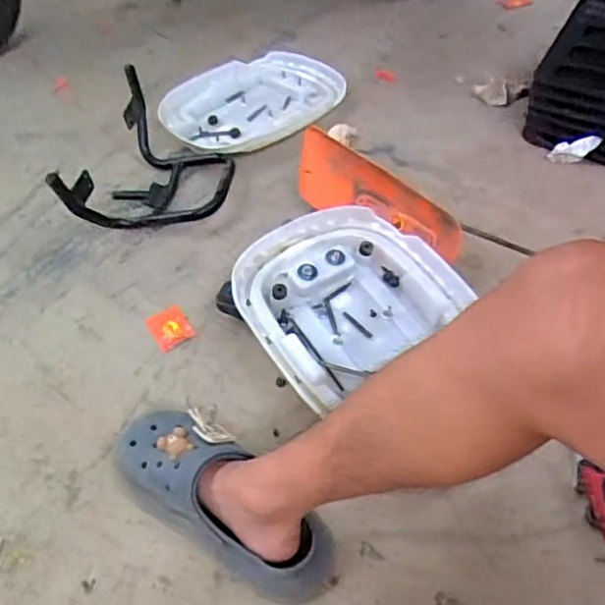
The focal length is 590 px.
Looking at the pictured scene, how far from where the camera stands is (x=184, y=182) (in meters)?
1.050

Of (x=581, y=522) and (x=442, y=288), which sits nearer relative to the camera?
(x=581, y=522)

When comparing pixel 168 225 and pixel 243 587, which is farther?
pixel 168 225

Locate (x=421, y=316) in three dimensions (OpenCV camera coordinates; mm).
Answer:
(155, 19, 771)

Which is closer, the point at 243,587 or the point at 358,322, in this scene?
the point at 243,587

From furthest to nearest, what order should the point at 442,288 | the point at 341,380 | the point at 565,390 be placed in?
the point at 442,288, the point at 341,380, the point at 565,390

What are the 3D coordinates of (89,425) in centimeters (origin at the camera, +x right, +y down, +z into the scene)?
(-26.6, 15.4, 74.0)

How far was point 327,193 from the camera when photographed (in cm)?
98.5

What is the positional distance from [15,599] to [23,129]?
3.136 feet

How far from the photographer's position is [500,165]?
40.87 inches

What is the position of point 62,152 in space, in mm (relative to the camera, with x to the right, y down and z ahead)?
(-467, -291, 1150)

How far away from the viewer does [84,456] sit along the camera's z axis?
71.1 centimetres

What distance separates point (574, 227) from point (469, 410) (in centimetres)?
65.6

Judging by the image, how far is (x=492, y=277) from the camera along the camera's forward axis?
86.8cm

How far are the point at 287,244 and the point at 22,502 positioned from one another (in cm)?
45.6

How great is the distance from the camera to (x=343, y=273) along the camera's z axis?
0.793 metres

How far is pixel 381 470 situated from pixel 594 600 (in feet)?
0.925

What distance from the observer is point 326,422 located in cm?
50.7

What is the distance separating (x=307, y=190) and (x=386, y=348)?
0.363 m

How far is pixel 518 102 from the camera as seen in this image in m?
1.164

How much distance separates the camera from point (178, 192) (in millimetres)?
1046

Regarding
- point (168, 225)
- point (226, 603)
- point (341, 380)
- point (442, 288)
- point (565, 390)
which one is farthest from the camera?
point (168, 225)

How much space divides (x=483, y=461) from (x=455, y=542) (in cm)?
24.9
